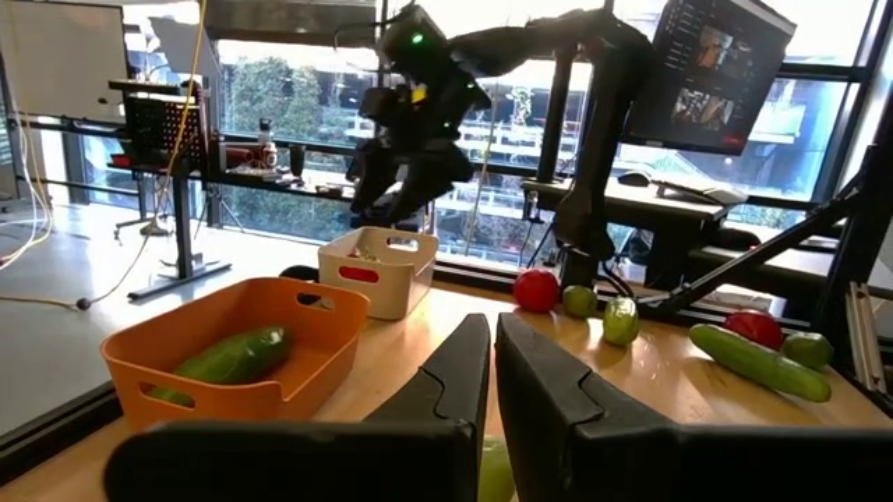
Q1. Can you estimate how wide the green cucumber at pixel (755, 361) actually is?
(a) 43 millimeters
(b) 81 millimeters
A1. (a) 43 millimeters

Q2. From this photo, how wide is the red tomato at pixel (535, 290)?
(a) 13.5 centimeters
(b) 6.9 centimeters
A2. (b) 6.9 centimeters

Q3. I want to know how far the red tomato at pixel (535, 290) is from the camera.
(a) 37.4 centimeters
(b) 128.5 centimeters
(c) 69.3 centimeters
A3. (c) 69.3 centimeters

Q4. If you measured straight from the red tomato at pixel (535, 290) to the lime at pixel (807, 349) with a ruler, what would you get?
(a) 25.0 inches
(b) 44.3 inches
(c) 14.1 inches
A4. (c) 14.1 inches

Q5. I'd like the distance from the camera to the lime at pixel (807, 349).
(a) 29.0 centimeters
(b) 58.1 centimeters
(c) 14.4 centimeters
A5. (b) 58.1 centimeters

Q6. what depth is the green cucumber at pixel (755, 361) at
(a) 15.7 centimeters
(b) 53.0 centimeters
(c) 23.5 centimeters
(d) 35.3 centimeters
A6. (b) 53.0 centimeters

